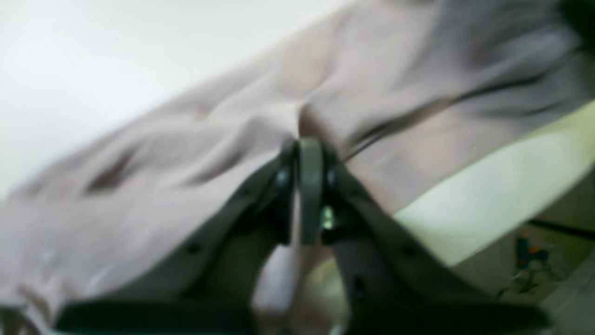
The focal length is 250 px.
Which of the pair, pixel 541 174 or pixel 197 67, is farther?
pixel 541 174

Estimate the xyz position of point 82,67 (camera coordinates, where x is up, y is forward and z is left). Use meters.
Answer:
(0.064, 0.156, 0.137)

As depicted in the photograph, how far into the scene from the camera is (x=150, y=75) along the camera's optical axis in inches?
6.46

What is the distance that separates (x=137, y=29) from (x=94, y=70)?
3.8 cm

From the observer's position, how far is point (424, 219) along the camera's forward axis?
218mm

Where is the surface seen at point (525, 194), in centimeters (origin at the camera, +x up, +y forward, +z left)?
(-2.3, 23.7, -21.2)

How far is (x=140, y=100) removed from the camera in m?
0.165

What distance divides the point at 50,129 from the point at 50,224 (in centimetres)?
6.3

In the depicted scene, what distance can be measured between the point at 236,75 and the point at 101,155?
10.4 cm

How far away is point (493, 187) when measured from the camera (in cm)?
22.9

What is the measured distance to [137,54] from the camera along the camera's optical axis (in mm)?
161

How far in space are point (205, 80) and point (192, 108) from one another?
0.021 meters

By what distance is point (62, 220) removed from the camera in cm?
16.7

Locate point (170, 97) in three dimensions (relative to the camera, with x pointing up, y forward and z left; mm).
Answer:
(49, 169, 88)

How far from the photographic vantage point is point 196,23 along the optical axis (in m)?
0.167

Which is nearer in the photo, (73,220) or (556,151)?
(73,220)

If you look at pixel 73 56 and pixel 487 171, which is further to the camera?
pixel 487 171

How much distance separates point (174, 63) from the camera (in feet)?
0.545

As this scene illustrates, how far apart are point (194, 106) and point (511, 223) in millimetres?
295

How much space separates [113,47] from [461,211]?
0.293 metres

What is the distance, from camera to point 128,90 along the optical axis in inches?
6.40
